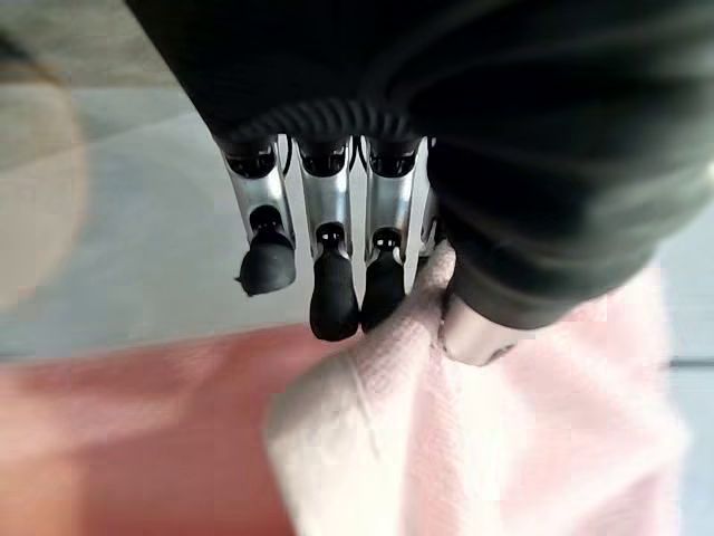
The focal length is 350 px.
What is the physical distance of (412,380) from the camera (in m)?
0.108

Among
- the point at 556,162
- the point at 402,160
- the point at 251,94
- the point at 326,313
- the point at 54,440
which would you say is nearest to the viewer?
the point at 556,162

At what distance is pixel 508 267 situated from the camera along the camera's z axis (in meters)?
0.066

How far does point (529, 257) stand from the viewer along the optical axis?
0.201 ft

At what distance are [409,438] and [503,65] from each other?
101 mm

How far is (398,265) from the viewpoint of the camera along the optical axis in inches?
5.63

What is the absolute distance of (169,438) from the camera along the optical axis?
6.90 inches

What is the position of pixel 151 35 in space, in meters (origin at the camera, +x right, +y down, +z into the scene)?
(-0.034, -0.040, 0.056)

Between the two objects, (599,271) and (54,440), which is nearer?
(599,271)

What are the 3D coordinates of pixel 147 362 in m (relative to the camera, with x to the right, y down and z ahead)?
(-0.110, 0.037, 0.178)

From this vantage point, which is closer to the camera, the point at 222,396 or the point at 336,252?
the point at 336,252

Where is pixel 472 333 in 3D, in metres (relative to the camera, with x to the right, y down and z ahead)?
(0.030, 0.012, 0.096)

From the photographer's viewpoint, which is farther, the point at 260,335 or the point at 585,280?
the point at 260,335

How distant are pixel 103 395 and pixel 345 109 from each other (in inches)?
7.07

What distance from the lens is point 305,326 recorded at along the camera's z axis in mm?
189

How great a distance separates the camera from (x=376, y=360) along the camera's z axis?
0.107m

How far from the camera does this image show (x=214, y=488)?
17.3cm

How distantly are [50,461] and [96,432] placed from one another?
0.023m

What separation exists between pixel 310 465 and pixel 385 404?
0.028 m

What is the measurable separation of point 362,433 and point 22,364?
0.900 ft

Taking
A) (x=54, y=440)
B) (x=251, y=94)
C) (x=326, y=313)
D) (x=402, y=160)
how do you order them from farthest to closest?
(x=54, y=440) > (x=326, y=313) > (x=402, y=160) > (x=251, y=94)

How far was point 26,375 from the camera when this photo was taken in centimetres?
17.0
